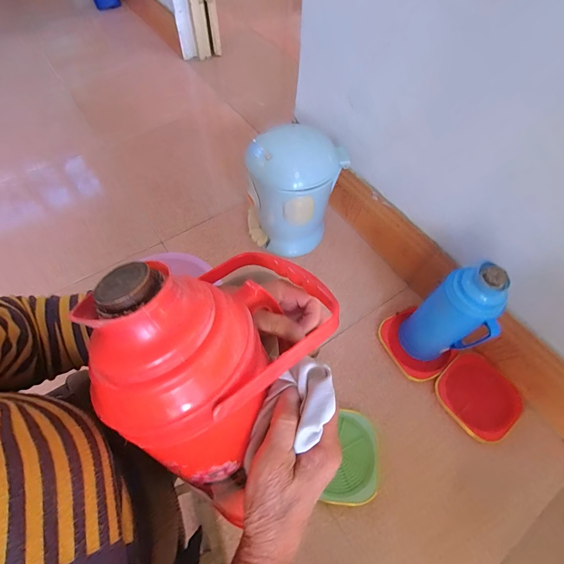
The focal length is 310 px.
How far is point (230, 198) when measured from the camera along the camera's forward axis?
1.26 metres

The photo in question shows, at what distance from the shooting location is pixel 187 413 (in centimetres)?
22.9

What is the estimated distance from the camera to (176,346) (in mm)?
226

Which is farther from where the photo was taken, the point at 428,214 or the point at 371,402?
the point at 428,214

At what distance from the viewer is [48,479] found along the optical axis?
0.21 m

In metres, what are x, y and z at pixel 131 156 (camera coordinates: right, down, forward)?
(-0.695, -0.580, 1.443)

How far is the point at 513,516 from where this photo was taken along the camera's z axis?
70.7 cm

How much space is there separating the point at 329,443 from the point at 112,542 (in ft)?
0.58

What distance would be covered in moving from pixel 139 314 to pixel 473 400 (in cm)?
91.2

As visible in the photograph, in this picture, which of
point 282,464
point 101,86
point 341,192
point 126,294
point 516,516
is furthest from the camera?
point 101,86

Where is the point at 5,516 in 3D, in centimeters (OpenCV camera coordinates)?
(-16.2, 13.7, 18.4)

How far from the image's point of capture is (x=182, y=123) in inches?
57.03

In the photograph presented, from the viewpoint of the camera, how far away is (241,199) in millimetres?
1235

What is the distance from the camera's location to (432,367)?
0.87 m

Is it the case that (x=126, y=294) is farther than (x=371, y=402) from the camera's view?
No

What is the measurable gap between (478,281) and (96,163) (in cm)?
163.7

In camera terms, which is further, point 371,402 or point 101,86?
point 101,86

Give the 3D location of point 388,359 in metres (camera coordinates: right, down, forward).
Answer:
(0.308, 0.224, 0.907)

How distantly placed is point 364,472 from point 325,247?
647 mm

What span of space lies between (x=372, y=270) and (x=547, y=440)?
0.62m

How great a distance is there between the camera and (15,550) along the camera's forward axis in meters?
0.18

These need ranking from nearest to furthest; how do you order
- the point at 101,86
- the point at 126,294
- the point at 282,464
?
the point at 126,294
the point at 282,464
the point at 101,86

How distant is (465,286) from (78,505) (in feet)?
2.27
